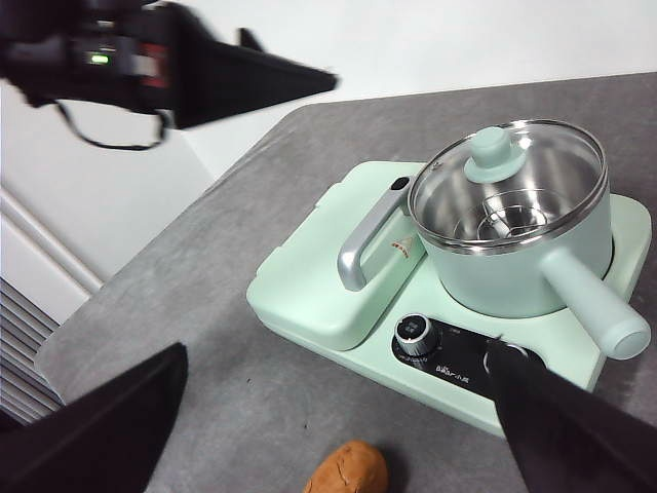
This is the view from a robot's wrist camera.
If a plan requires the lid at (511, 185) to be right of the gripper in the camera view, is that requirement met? yes
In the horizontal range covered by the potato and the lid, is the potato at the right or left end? left
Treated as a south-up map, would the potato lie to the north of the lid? yes
